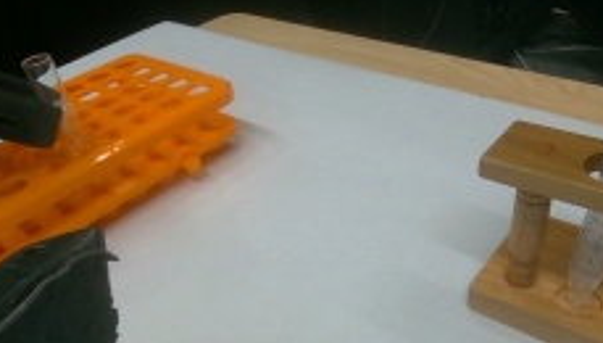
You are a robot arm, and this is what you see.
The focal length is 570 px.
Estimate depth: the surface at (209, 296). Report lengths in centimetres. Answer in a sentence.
The range from the camera to the surface at (209, 296) is 29.4 centimetres.
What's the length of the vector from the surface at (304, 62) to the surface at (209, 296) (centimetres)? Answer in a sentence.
The direct distance between the surface at (304, 62) and the surface at (209, 296) works out to 29.2 centimetres.
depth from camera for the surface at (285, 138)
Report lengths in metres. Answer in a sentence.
The distance from the camera to the surface at (285, 138) is 0.420 metres.
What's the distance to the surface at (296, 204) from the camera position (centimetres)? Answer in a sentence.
From the lens, the surface at (296, 204) is about 35.1 centimetres away.
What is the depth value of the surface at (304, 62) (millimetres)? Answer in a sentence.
From the lens, the surface at (304, 62) is about 531 millimetres away.
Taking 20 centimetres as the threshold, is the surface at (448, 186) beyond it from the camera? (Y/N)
Y
